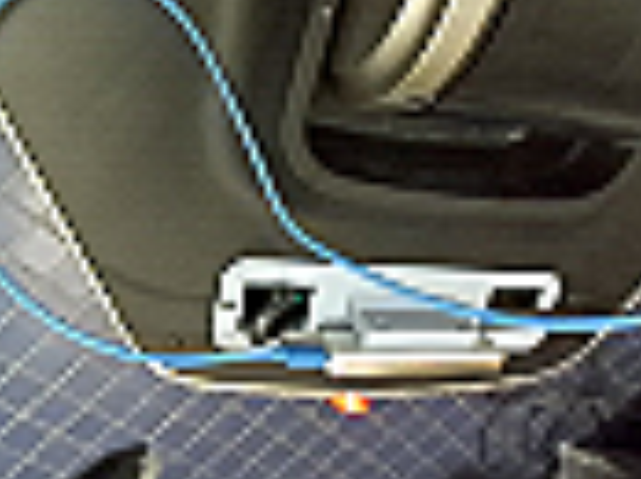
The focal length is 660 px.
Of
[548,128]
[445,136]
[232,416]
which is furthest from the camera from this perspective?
[232,416]

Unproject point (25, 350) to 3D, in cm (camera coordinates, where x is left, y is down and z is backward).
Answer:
(33.5, 12.7, -72.3)

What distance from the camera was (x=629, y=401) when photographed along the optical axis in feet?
4.100

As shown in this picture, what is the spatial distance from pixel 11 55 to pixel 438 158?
23.0cm

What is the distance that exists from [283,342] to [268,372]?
19mm

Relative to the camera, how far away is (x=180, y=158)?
0.307 m

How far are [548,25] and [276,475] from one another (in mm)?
879

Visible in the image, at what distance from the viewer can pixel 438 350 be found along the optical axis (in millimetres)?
379

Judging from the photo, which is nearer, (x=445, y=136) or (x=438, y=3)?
(x=438, y=3)

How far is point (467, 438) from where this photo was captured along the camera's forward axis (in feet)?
3.718

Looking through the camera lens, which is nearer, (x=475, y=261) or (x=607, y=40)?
(x=607, y=40)

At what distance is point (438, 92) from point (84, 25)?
0.148 m

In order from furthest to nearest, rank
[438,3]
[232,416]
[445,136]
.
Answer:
[232,416]
[445,136]
[438,3]

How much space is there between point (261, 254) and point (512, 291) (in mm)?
169

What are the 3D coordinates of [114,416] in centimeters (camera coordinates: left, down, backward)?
(26.3, 22.5, -82.3)

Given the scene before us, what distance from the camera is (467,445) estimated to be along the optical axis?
1142mm

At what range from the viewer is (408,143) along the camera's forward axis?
0.386 metres

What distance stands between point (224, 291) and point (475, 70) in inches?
6.61

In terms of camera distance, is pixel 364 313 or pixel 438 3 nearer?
pixel 438 3

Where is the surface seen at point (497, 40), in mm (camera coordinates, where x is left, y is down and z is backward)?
(-64, -73, -249)

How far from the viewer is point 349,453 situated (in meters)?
1.041

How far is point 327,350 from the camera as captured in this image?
0.359 metres

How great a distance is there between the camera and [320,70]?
0.295 m
